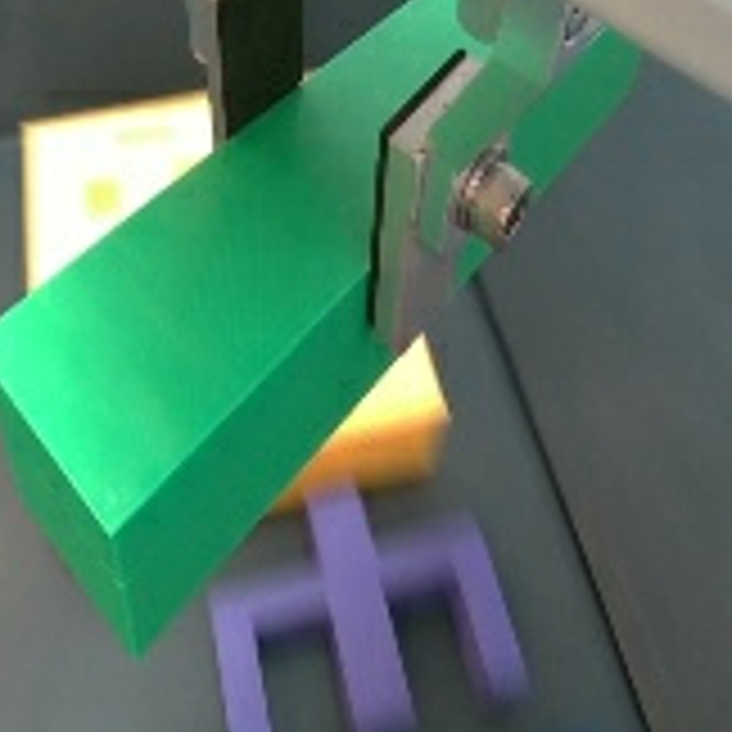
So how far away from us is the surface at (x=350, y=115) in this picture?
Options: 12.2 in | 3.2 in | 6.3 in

6.3 in

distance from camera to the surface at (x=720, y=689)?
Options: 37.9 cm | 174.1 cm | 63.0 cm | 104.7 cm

37.9 cm

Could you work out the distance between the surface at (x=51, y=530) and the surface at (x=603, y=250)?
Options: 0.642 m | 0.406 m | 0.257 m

0.406 m

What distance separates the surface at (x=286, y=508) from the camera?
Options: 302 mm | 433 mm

433 mm

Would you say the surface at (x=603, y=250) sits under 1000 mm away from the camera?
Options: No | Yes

Yes

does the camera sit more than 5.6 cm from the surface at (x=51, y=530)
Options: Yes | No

Yes

